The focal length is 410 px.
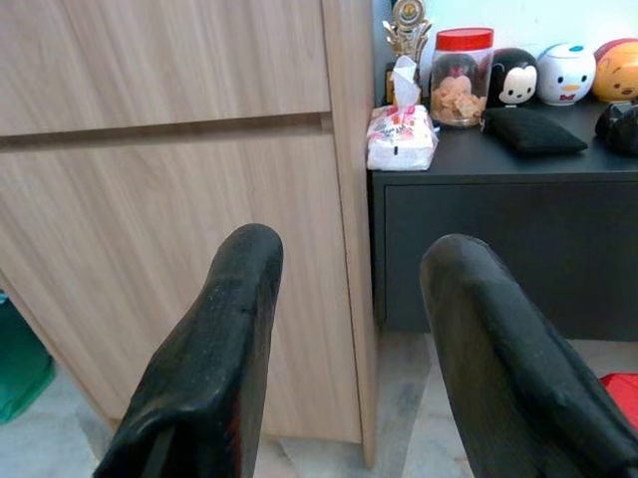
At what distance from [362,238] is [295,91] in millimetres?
241

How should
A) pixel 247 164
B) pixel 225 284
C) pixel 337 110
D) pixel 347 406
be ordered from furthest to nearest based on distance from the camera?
pixel 347 406 > pixel 247 164 > pixel 337 110 > pixel 225 284

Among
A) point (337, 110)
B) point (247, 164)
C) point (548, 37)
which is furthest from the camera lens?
point (548, 37)

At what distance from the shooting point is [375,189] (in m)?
0.646

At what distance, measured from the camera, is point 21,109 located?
18.42 inches

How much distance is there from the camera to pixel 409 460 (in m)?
0.811

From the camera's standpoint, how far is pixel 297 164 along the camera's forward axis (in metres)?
0.454

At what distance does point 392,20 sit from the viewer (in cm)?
79.3

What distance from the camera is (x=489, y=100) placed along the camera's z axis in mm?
839

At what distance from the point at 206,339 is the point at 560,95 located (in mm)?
944

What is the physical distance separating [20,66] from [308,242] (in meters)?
0.370

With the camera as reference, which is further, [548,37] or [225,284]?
[548,37]

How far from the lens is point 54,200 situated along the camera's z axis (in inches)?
21.36

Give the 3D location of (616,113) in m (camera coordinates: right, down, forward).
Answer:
(0.472, -0.200, 0.640)

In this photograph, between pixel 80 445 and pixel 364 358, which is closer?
pixel 364 358

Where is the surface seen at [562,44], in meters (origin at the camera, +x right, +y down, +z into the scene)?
(0.502, -0.401, 0.832)

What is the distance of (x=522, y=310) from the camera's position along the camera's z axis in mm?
68

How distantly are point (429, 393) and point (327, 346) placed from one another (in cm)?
44.1

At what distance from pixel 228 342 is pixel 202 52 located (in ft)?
1.328

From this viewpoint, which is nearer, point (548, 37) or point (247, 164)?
point (247, 164)

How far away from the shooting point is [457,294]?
0.263ft

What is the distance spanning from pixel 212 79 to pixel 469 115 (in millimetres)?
524

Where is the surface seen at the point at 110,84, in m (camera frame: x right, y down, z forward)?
(-0.224, -0.165, 0.433)
